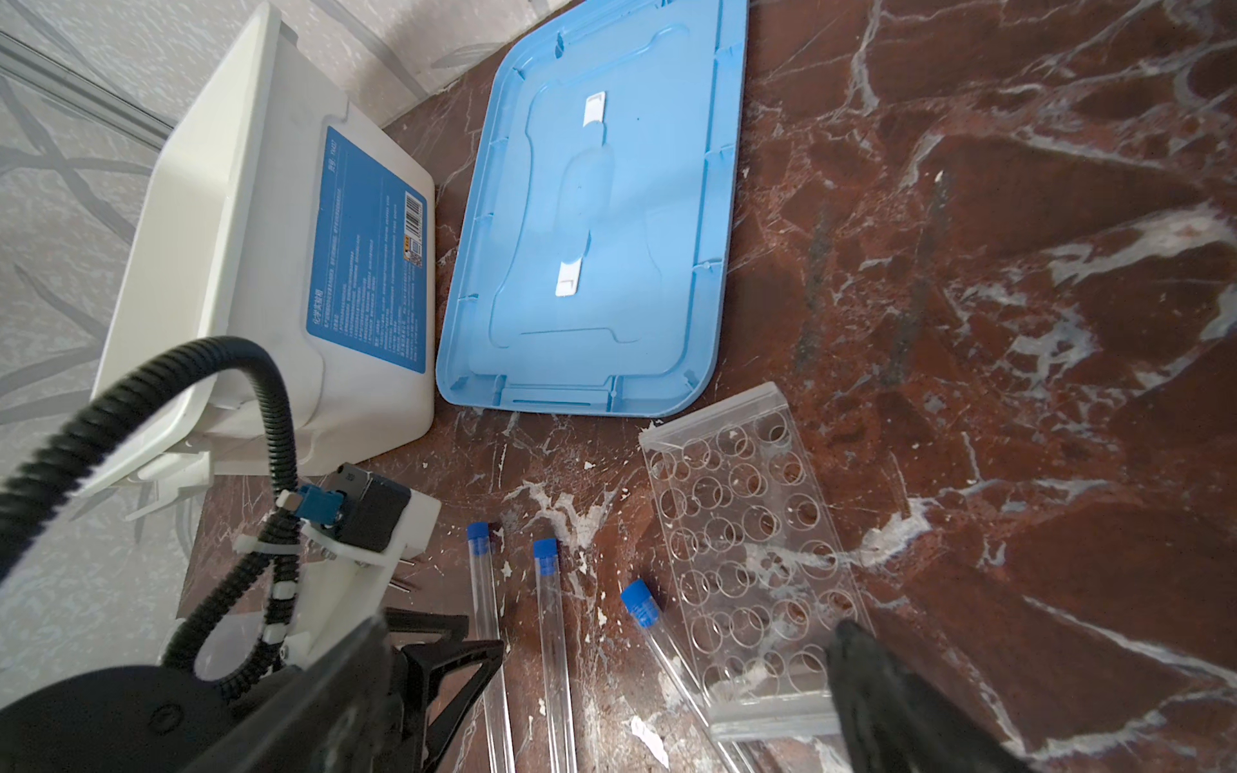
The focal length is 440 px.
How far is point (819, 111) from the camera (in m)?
0.262
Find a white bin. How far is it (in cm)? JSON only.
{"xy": [285, 197], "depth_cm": 30.8}
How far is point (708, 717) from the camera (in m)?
0.223
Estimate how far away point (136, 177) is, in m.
0.638
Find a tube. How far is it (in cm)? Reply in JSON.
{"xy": [479, 533], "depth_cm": 31.9}
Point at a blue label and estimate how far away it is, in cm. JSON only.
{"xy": [367, 280], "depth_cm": 35.3}
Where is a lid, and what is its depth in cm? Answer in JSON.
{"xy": [582, 326], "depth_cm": 31.6}
